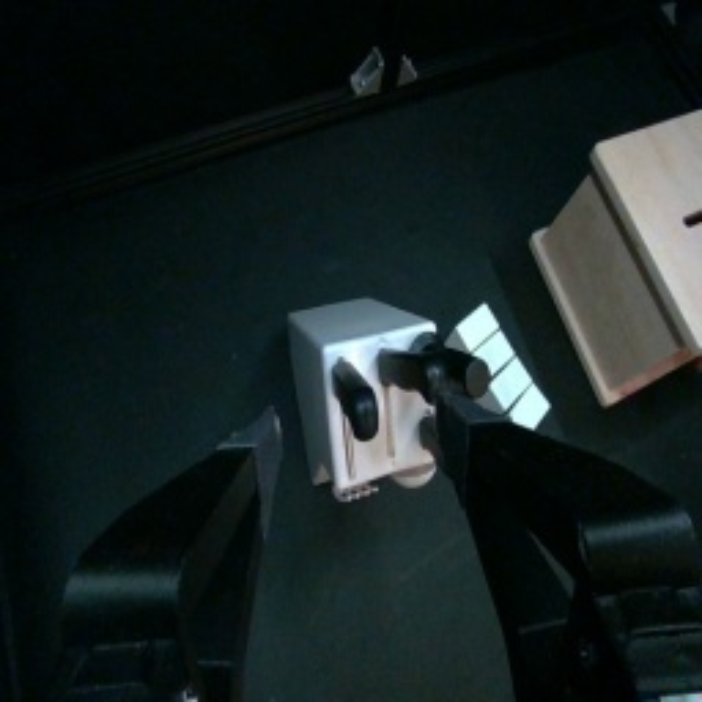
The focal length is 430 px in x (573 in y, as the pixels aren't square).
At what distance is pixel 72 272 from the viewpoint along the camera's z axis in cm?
39.6

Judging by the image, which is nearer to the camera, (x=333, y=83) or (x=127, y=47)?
(x=127, y=47)

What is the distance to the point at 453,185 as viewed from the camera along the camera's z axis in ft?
1.566

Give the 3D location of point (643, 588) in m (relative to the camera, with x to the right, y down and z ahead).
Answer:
(0.049, 0.030, 0.072)

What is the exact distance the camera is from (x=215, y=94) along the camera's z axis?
0.425 metres

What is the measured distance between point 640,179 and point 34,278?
53.3cm

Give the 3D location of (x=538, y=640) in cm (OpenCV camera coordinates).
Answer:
(4.4, 5.0, 10.0)

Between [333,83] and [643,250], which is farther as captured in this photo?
[333,83]

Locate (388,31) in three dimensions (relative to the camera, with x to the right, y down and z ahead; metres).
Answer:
(0.037, -0.254, 0.448)

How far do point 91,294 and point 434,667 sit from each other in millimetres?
383

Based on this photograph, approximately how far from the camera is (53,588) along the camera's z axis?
0.321 metres

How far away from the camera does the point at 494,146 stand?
50.1cm

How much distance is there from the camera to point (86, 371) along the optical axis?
0.371 meters

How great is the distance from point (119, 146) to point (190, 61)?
99mm

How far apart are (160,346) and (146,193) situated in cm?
12.9

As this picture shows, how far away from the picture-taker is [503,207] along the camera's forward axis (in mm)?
476

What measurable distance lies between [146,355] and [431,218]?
0.986 ft

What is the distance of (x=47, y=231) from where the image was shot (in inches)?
15.94

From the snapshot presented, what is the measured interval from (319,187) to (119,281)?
0.681ft

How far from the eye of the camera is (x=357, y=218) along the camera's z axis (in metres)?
0.450

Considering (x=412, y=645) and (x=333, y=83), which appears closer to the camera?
(x=412, y=645)
